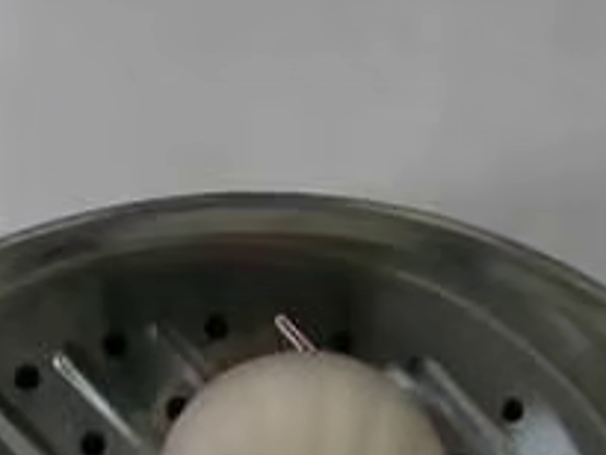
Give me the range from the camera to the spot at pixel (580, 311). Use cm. 22.0 centimetres
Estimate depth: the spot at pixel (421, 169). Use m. 0.439 metres
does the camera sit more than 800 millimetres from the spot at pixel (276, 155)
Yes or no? No
